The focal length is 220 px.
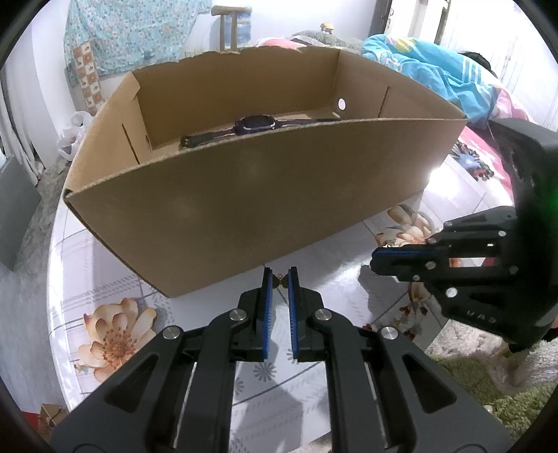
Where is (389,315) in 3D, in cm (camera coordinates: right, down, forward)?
(8.5, 7.4, 14.1)

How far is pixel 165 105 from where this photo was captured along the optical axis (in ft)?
0.681

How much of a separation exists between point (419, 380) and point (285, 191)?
3.78 inches

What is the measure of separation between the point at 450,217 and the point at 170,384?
301mm

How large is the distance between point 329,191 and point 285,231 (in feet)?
0.122

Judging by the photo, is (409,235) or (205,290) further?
(409,235)

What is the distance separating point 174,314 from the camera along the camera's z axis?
132 mm

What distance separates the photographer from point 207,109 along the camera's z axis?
0.793 ft

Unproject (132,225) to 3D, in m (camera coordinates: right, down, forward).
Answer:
(-0.059, 0.002, 0.070)

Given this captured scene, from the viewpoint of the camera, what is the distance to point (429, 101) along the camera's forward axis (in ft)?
0.555

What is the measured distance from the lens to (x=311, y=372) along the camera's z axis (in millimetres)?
116

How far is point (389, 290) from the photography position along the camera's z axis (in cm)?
15.4

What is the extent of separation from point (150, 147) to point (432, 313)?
0.356 meters

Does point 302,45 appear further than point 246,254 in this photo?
Yes

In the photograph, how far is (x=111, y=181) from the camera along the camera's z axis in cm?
5.2

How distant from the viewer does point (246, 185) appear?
3.25 inches

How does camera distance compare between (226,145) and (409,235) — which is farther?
(409,235)

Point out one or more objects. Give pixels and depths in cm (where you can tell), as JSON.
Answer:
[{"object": "cardboard box", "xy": [244, 206], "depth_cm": 9.3}, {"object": "round table", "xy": [80, 275]}, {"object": "green rug", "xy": [488, 390]}, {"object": "dark watch", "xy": [255, 124], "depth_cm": 25.0}]
